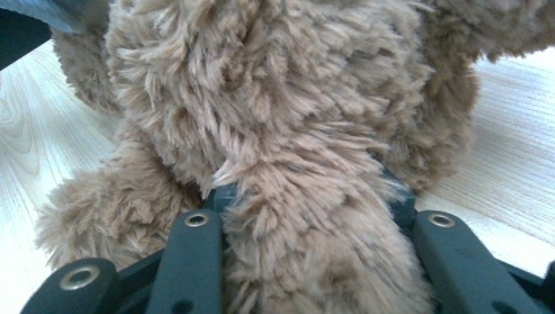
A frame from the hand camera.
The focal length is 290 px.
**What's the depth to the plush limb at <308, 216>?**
around 66 millimetres

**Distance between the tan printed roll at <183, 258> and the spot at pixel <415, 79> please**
I can't answer that: there isn't a tan printed roll in the photo.

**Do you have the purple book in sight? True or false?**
false

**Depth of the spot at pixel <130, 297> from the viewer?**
around 62 millimetres

